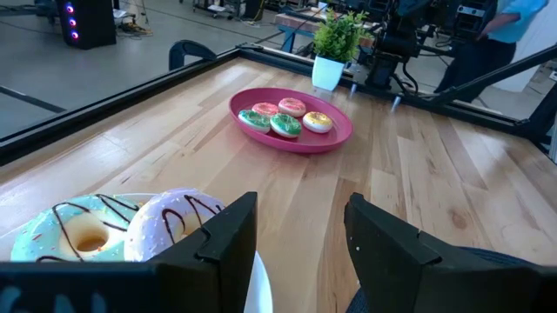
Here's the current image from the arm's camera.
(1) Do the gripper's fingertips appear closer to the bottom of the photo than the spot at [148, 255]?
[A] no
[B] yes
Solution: A
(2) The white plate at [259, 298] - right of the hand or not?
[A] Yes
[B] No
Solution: B
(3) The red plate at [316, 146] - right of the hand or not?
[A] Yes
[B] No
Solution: A
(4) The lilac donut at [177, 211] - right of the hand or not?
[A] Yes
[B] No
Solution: B
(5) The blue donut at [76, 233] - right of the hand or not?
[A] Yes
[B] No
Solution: B
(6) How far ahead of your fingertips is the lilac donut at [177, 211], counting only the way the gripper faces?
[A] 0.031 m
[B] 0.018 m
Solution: A
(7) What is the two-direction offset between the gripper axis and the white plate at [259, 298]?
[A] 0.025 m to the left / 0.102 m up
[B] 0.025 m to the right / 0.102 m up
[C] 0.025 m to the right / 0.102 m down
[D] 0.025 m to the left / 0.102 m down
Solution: D
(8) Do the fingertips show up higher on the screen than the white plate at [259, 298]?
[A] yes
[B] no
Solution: A
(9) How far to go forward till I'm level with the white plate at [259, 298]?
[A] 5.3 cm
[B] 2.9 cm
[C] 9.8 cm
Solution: A
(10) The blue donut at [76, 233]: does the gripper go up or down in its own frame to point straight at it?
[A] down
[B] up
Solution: A
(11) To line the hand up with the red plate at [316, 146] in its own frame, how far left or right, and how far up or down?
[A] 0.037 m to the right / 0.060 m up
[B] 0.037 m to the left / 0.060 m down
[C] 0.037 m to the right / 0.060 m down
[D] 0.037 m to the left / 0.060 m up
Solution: C
